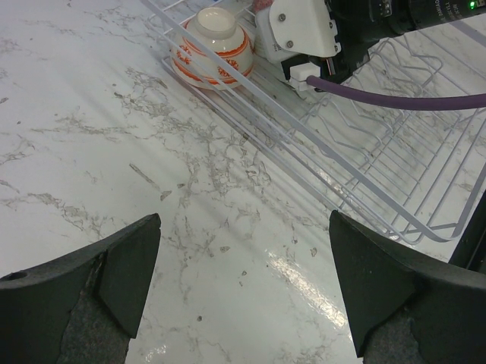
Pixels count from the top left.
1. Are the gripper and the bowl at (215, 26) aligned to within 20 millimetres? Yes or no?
No
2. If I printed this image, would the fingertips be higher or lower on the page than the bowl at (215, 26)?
Lower
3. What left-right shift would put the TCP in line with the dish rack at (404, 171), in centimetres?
Right 22.4 centimetres
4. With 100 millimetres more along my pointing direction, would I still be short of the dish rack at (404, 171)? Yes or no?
Yes
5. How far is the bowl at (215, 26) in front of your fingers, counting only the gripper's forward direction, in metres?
Approximately 0.287 metres
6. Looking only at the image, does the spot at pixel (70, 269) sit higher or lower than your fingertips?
Lower
